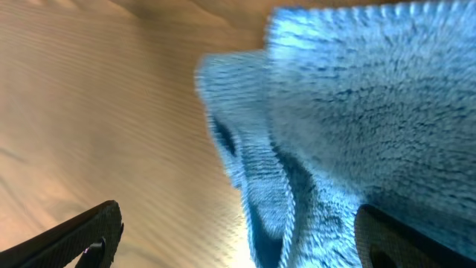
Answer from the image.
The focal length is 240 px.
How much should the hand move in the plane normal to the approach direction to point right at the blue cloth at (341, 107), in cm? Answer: You'd move 4.8 cm right and 3.6 cm up.
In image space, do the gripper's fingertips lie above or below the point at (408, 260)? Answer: In the shot, the gripper's fingertips are above the point at (408, 260).
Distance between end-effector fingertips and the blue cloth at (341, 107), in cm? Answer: About 6.8 cm from the blue cloth at (341, 107).
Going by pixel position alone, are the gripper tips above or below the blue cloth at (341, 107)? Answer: The gripper tips appear below the blue cloth at (341, 107) in the image.
